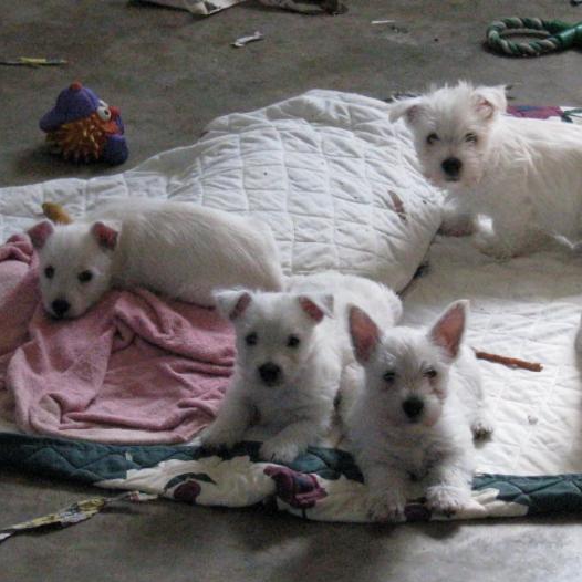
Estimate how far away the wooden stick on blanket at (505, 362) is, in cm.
496.1
